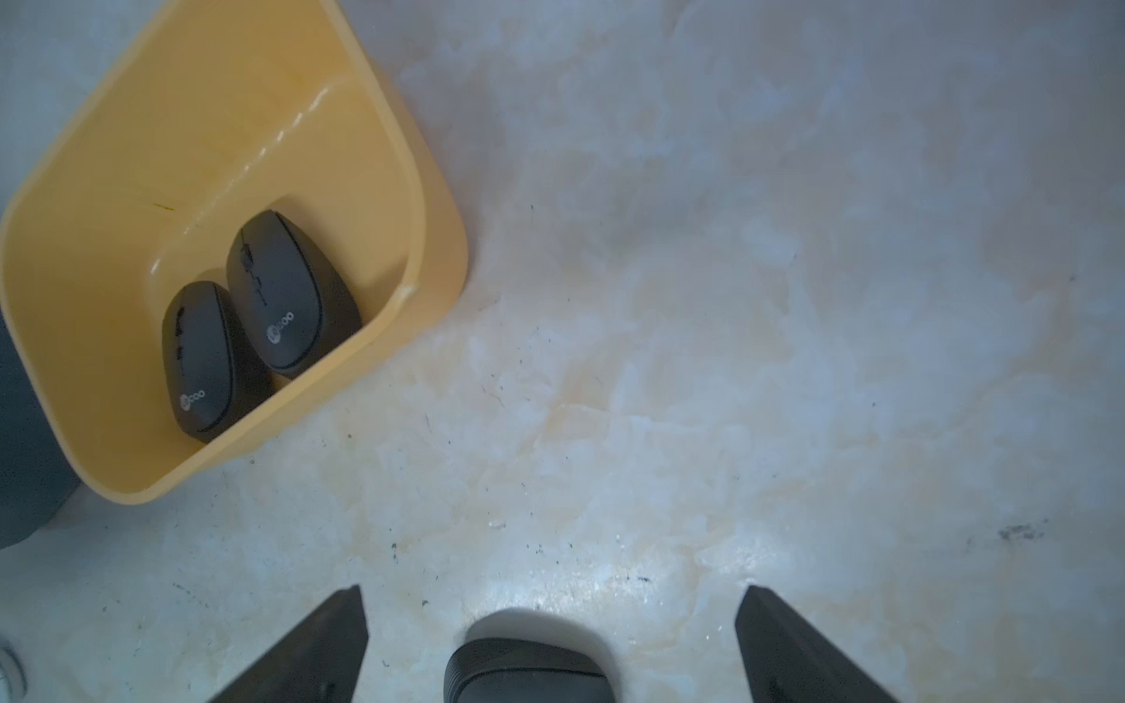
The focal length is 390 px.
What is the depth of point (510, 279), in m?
0.208
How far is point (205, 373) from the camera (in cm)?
22.1
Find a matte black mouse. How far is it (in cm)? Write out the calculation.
Pixel: (295, 303)
Edges: (242, 321), (326, 258)
Span in the image = √((326 - 242)² + (321 - 258)²) = 105 px
Actual span ≈ 5.5 cm
Distance from the camera = focal length × actual span / span in the image = 390 × 5.5 / 105 = 20.4 cm
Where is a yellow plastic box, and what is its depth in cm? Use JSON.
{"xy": [244, 113], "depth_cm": 21.2}
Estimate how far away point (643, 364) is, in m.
0.195
